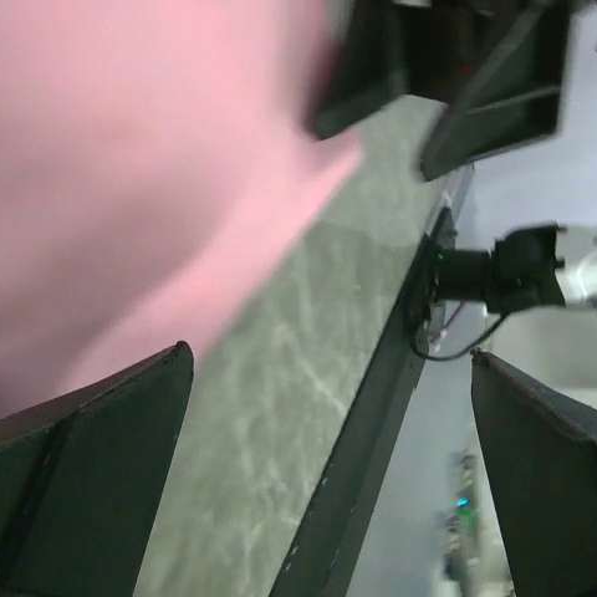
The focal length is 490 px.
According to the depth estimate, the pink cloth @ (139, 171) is 19.1 centimetres from the camera.
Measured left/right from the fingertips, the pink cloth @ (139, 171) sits 7.8 centimetres to the left.
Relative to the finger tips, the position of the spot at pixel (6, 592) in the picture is lower.
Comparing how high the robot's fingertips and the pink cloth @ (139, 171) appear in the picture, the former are lower.
